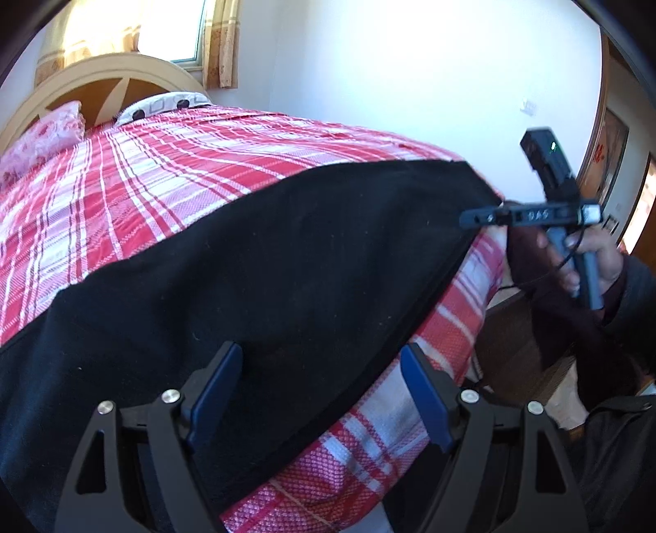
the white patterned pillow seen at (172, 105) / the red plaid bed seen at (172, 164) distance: 119.6 cm
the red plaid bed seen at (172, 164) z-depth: 31.6 cm
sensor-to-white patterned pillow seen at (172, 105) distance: 97.2 cm
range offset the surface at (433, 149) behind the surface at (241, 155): 20.2 cm
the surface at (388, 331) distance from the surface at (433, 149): 57.6 cm
